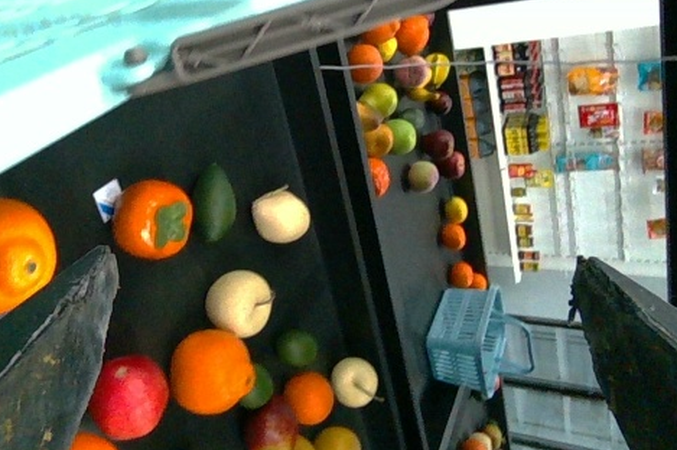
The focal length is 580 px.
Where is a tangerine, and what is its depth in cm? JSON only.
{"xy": [212, 372], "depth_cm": 63.8}
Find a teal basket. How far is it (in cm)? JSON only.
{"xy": [466, 339], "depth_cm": 146.0}
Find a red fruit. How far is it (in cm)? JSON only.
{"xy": [129, 400], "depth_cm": 53.7}
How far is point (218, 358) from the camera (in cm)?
64.7
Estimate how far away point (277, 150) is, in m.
0.887
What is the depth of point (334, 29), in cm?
17.4
